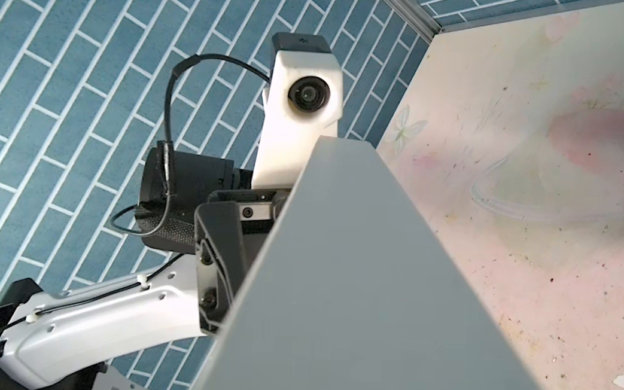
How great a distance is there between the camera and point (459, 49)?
73.8 cm

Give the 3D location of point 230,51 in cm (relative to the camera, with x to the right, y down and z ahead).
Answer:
(-14.4, -24.8, 76.0)

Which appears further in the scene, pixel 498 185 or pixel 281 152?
pixel 498 185

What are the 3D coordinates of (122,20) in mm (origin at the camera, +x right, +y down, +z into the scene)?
(-303, -268, 694)

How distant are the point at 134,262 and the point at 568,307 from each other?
0.70 m

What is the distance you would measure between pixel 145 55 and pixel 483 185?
585 millimetres

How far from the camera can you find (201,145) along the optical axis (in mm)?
777

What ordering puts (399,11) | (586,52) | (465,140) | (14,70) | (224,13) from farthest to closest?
(399,11), (224,13), (14,70), (465,140), (586,52)

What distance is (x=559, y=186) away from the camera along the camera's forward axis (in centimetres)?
45.2

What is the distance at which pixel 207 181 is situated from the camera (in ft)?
1.02

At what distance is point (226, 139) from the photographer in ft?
2.59

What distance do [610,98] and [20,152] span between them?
841 mm

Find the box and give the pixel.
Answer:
(366, 301)

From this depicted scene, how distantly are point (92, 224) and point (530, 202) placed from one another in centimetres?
69.8

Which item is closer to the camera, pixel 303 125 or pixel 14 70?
pixel 303 125

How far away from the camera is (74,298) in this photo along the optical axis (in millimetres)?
389

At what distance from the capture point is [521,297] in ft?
1.44

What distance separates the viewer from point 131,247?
2.545 feet
